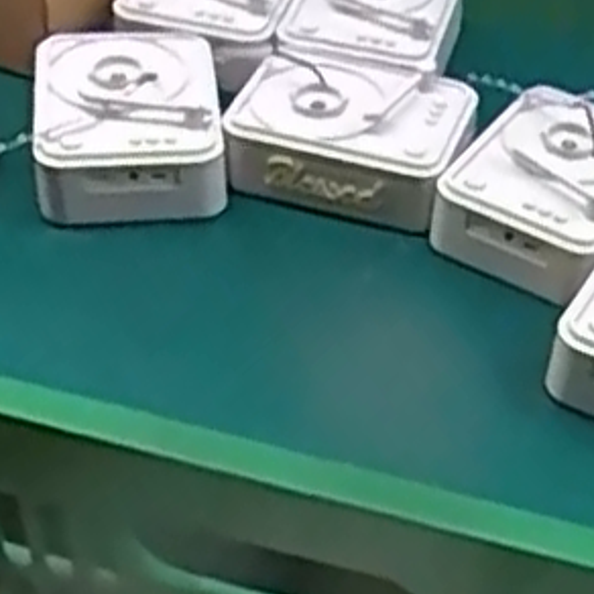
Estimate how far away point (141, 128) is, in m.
0.700
